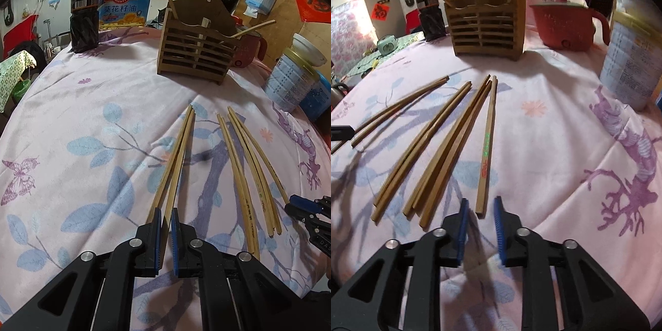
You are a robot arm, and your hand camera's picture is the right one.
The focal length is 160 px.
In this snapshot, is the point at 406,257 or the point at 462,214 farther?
the point at 462,214

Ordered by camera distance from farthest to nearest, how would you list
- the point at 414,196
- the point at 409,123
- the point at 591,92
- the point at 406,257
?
1. the point at 591,92
2. the point at 409,123
3. the point at 414,196
4. the point at 406,257

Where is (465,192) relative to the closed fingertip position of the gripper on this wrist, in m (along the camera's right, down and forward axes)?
(-0.016, -0.010, 0.004)

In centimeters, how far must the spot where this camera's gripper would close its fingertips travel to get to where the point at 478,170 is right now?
3.4

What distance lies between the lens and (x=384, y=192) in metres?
0.128

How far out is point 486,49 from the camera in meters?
0.246

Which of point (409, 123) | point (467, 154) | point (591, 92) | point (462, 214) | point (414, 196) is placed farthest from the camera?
point (591, 92)

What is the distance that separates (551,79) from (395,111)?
254 millimetres

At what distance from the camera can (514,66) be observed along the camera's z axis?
239 millimetres

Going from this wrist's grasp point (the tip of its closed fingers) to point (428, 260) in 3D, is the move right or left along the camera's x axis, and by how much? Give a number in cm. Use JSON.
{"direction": "left", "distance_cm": 1.8}

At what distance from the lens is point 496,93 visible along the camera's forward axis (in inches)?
7.81

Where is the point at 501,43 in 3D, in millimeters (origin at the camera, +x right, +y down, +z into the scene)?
(14, -227, 228)

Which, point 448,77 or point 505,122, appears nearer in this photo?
point 505,122

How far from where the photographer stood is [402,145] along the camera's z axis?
15.9 centimetres

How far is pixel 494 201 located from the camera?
0.412 feet

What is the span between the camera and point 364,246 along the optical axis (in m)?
0.099

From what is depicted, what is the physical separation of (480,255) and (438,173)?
84 mm

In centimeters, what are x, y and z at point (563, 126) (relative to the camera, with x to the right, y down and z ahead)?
(8.0, -4.6, 16.9)

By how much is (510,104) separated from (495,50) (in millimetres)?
157

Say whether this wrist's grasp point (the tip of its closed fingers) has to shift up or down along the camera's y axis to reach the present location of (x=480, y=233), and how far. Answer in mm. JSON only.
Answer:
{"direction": "down", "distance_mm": 20}

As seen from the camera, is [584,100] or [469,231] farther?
[584,100]

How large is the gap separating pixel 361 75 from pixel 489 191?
181.7cm

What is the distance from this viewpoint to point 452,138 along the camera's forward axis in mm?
159

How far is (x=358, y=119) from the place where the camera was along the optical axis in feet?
0.625

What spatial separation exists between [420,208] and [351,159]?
14.6 cm

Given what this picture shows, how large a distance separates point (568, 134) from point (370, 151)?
248mm

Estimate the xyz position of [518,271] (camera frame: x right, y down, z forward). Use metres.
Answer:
(0.019, 0.082, 0.100)
